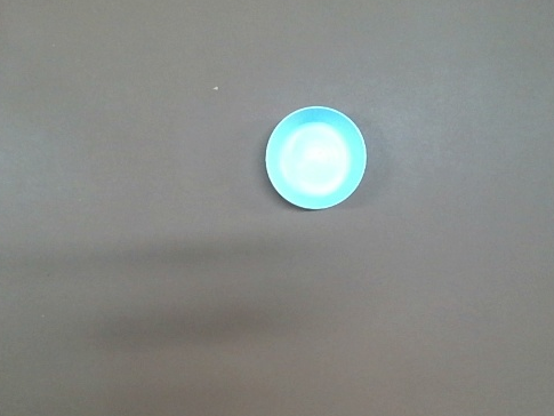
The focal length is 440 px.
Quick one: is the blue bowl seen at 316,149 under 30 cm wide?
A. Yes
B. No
A
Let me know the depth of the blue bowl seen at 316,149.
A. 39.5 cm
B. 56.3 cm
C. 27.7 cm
B
